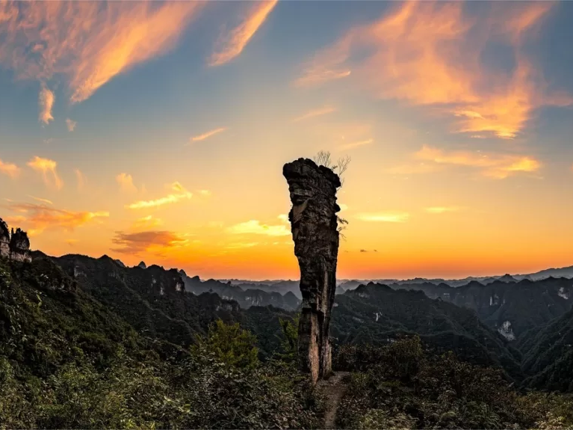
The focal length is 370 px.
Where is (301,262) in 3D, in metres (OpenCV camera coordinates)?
(1.11, 3.48, 26.92)

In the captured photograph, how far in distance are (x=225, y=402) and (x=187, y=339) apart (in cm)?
6395

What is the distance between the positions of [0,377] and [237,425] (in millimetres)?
6733

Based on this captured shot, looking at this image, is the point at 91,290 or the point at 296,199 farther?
the point at 91,290

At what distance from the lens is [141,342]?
159 ft

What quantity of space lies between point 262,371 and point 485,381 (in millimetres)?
14937

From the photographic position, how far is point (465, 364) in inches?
981

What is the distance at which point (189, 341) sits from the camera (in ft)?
224

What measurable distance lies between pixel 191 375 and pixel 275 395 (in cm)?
265

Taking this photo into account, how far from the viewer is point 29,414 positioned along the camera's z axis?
7.97 metres

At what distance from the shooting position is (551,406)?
30.3 metres

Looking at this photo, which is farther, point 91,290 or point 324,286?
point 91,290

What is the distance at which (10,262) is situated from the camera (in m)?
39.8

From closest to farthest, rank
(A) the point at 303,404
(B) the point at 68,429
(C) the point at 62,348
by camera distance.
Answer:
1. (B) the point at 68,429
2. (A) the point at 303,404
3. (C) the point at 62,348

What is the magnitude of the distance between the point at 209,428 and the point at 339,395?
640 inches

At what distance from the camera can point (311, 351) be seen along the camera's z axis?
25.6 meters

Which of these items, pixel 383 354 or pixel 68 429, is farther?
pixel 383 354

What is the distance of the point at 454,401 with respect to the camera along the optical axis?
1992cm

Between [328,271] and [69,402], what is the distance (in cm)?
2103

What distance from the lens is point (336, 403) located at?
20.8 metres

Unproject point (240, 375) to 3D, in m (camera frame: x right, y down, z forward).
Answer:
(-1.43, 5.01, 11.63)

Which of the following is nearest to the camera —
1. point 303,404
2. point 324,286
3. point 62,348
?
point 303,404

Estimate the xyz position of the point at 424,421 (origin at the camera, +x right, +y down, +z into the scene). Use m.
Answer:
(6.48, 9.67, 17.30)
